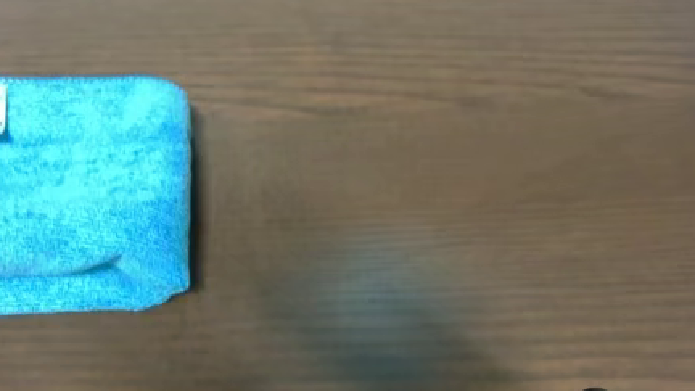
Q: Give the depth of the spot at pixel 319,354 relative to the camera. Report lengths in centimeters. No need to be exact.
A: 21 cm
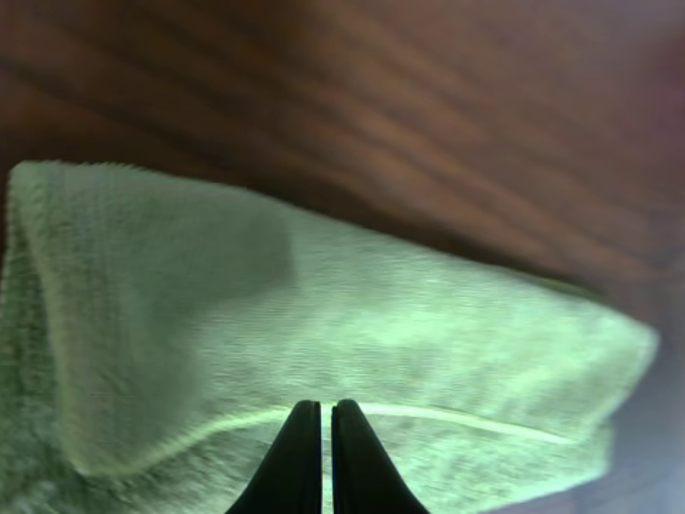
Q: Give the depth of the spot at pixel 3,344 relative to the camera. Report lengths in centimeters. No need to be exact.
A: 10 cm
